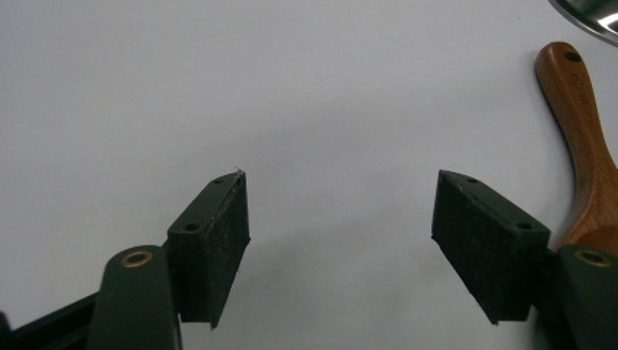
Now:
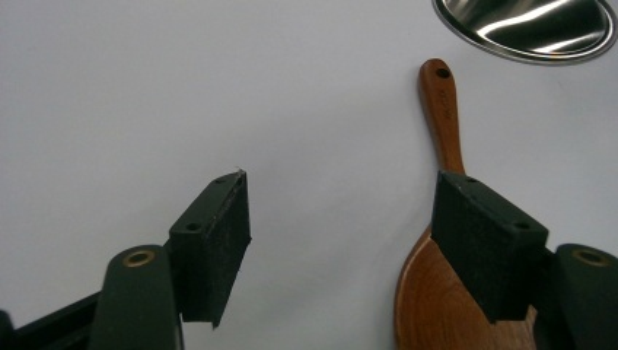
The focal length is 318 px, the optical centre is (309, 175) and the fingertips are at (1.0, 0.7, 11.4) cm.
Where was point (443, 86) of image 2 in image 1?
[576, 70]
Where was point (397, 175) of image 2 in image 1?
[521, 160]
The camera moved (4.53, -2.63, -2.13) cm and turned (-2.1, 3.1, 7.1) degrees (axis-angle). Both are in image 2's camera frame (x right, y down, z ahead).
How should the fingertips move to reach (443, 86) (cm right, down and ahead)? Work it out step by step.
Same point in image 1: (576, 70)
Lens distortion: small
Without the rotation = (576, 70) rotated by (2.1, -3.1, -7.1) degrees = (536, 31)
Shift in x = 536 − 443 = 93 px
Pixels from centre = 536 − 309 = 227 px
Depth = (focal length × move right − pixels from centre × move ahead) ÷ shift = (318 × 4.53 − 227 × (-2.13)) ÷ 93 = (1440.54 − (-483.51)) ÷ 93 = 1924.05 ÷ 93 = 20.7 cm
Right of the camera = (x − centre x) × depth ÷ focal length = (443 − 309) × 20.7 ÷ 318 = 8.7 cm
Down from the camera = (y − centre y) × depth ÷ focal length = (86 − 175) × 20.7 ÷ 318 = -5.8 cm
Offset = (right, down, depth) − fingertips = (8.7, -5.8, 20.7) − (1.0, 0.7, 11.4) = (7.7, -6.5, 9.3) cm
Would the fingertips close on that exact spot? no
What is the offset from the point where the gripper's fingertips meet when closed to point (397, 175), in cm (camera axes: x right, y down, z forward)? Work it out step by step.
Same point in image 1: (521, 160)
Lens distortion: small
Without the rotation = (521, 160) rotated by (2.1, -3.1, -7.1) degrees = (494, 125)
Shift in x = 494 − 397 = 97 px
Pixels from centre = 494 − 309 = 185 px
Depth = (focal length × move right − pixels from centre × move ahead) ÷ shift = (318 × 4.53 − 185 × (-2.13)) ÷ 97 = (1440.54 − (-394.05)) ÷ 97 = 1834.59 ÷ 97 = 18.9 cm
Right of the camera = (x − centre x) × depth ÷ focal length = (397 − 309) × 18.9 ÷ 318 = 5.2 cm
Down from the camera = (y − centre y) × depth ÷ focal length = (175 − 175) × 18.9 ÷ 318 = 0.0 cm
Offset = (right, down, depth) − fingertips = (5.2, 0.0, 18.9) − (1.0, 0.7, 11.4) = (4.2, -0.7, 7.5) cm
Would the fingertips close on that exact spot? no
